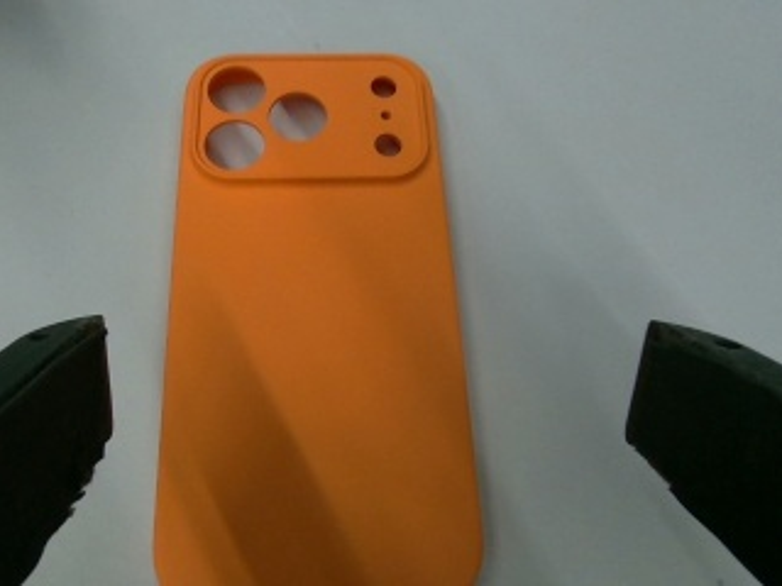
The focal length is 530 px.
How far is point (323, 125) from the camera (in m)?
0.157
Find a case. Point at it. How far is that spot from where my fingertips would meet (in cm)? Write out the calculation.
Where the fingertips would meet: pixel (357, 323), depth: about 11.2 cm
Case: pixel (323, 303), depth: about 13.6 cm
Forward = object depth - fingertip depth = 13.6 - 11.2 = 2.4 cm
Right of the fingertips: about -0.7 cm
Down from the fingertips: about -0.4 cm
Straight-line distance = sqrt(forward^2 + right^2 + down^2) = sqrt(2.4^2 + (-0.7)^2 + (-0.4)^2) = 2.5 cm
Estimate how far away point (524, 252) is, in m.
0.153
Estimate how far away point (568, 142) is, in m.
0.166
